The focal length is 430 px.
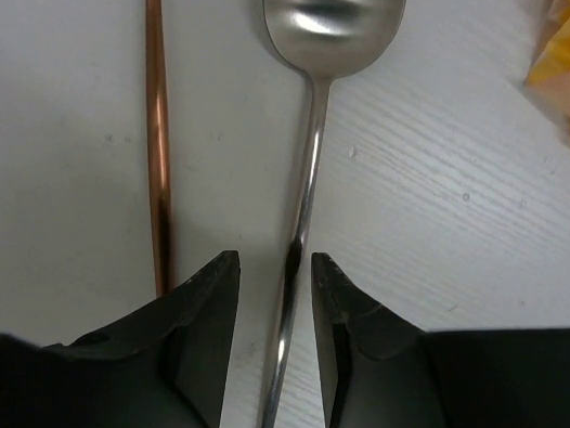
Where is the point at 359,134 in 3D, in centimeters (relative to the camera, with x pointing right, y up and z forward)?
(2.8, 3.0, 16.0)

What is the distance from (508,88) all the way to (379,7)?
0.06 meters

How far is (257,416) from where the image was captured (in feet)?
0.56

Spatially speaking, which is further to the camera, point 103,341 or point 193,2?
point 193,2

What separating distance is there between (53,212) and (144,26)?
0.07 meters

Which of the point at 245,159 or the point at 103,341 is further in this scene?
the point at 245,159

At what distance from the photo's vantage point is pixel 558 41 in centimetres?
15.2

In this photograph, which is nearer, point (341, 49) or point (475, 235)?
point (341, 49)

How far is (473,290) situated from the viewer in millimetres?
169

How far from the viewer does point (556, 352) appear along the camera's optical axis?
0.03m

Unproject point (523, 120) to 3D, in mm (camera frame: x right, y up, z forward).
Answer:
(94, 37, 163)

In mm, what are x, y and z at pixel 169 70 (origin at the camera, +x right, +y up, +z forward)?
(-42, 52, 154)

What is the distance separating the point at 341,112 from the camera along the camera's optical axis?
0.16m

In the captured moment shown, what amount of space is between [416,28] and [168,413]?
15.1 centimetres

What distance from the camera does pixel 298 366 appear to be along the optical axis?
0.17 meters

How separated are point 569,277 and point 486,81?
88 millimetres

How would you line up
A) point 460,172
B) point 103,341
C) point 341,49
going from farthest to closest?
point 460,172 > point 341,49 > point 103,341

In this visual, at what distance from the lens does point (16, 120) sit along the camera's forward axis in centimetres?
15.3

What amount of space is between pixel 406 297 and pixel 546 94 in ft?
0.31

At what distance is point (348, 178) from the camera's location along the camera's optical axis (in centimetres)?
16.2

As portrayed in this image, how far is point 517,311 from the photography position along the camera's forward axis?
17.1 centimetres

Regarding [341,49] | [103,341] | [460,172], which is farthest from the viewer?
[460,172]

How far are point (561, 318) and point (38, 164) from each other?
0.21 meters
